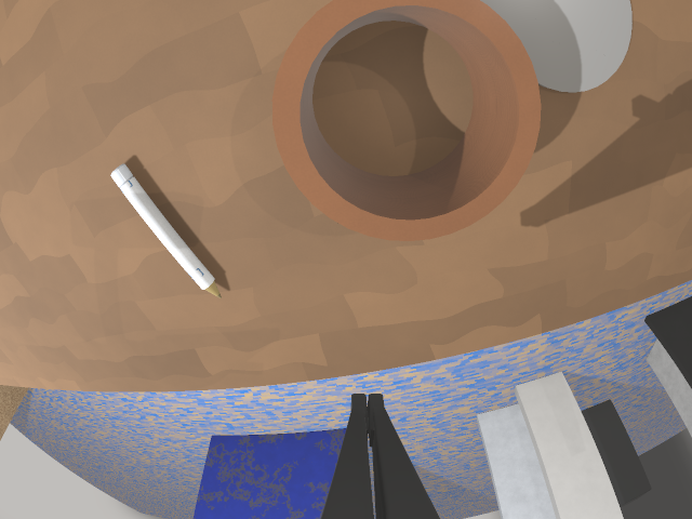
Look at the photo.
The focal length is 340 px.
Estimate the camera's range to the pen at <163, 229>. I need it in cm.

About 16.9 centimetres

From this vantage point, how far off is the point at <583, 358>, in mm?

About 1292 millimetres

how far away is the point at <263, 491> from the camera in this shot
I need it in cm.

About 129.5 centimetres

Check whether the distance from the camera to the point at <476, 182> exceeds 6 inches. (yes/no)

No

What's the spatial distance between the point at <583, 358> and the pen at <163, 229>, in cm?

About 173.4 centimetres

